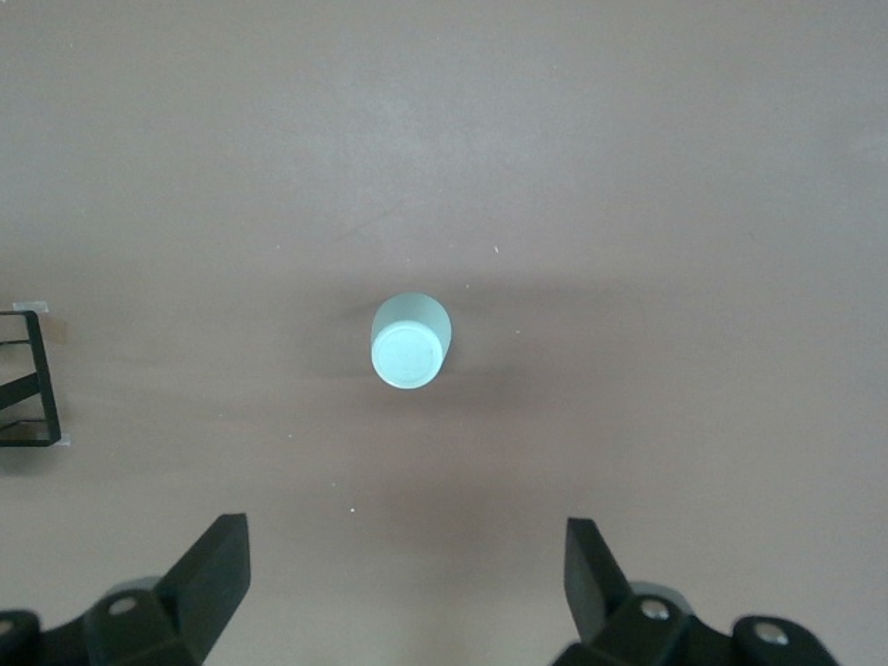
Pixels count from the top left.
For the next grasp on the light blue cup seen at [411, 325], shift left or shift right? Left
How much should the hand move up or down, in its own frame, to line up with the light blue cup seen at [411, 325]? Round it. Up by 0.04 m
